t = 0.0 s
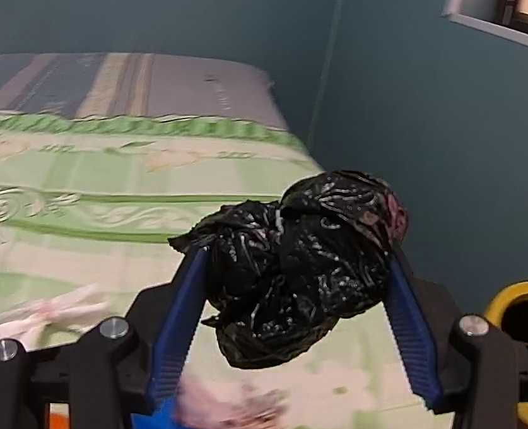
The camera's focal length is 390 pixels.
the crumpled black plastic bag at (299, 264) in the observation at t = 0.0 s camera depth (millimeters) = 105
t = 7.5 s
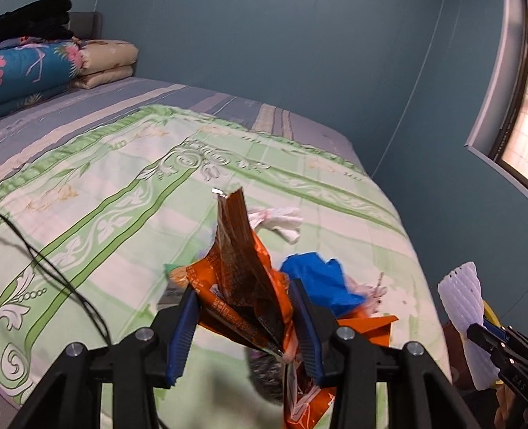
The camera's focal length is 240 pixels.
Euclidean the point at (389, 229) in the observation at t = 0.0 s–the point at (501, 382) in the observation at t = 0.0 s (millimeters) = 58
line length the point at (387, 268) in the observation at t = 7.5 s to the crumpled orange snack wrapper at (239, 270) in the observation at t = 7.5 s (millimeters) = 440
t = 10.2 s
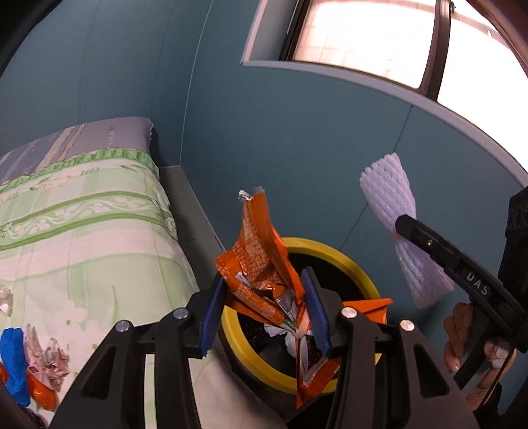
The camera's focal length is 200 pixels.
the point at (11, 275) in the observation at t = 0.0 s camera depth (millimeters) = 413
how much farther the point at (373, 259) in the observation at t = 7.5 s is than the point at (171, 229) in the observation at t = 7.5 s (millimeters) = 86
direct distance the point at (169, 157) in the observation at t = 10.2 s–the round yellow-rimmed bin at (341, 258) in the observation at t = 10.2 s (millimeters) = 1581
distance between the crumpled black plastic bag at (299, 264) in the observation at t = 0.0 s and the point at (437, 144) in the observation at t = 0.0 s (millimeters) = 950
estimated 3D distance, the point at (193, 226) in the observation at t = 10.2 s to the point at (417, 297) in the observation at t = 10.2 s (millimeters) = 1105
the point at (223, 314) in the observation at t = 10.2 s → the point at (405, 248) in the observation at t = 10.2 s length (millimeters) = 213
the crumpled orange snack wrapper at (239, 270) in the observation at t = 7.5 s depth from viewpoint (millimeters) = 102
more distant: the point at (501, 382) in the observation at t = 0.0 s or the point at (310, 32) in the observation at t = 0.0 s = point at (310, 32) in the observation at t = 0.0 s
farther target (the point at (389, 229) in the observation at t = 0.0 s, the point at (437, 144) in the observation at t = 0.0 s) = point at (437, 144) in the observation at t = 0.0 s
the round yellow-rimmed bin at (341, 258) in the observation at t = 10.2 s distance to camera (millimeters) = 362
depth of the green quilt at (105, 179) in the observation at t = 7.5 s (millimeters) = 412
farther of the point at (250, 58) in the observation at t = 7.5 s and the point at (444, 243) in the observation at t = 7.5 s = point at (250, 58) in the observation at t = 7.5 s
